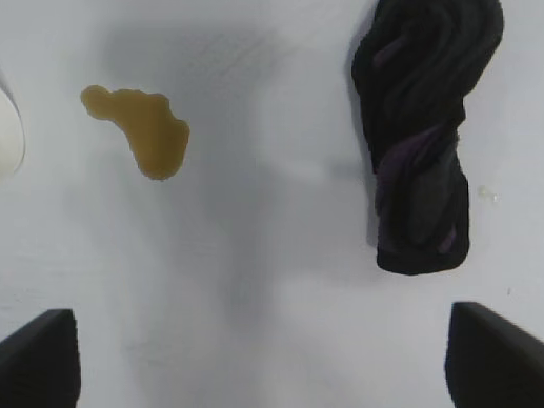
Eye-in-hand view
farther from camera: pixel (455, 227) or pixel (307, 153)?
pixel (307, 153)

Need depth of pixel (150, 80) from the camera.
29.5 cm

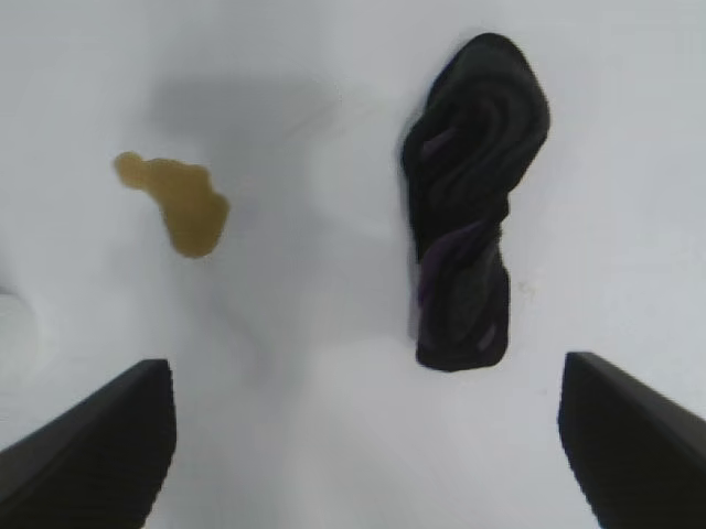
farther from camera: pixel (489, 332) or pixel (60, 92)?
pixel (60, 92)

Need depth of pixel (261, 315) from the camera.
28.1 cm

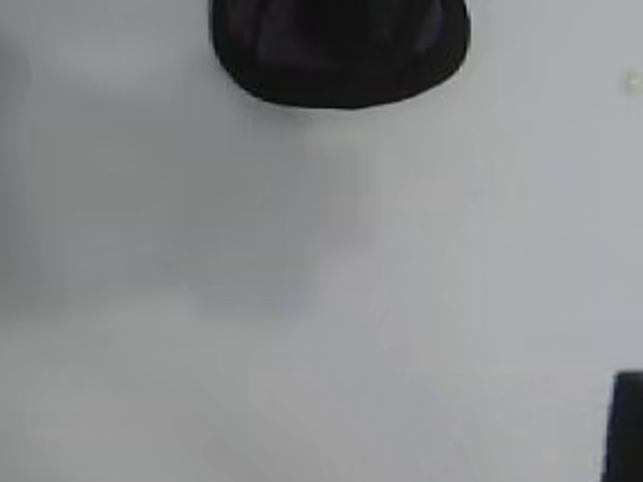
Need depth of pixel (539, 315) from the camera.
25.9 cm

